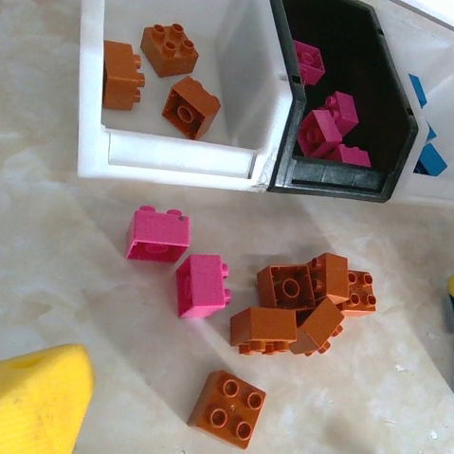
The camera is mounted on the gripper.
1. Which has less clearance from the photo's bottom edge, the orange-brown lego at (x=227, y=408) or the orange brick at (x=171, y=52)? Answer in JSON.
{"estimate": "the orange-brown lego"}
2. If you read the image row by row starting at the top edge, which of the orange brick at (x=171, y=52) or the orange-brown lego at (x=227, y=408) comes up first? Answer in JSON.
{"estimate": "the orange brick"}
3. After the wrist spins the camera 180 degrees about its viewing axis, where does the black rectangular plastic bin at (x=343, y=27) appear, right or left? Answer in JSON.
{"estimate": "left"}
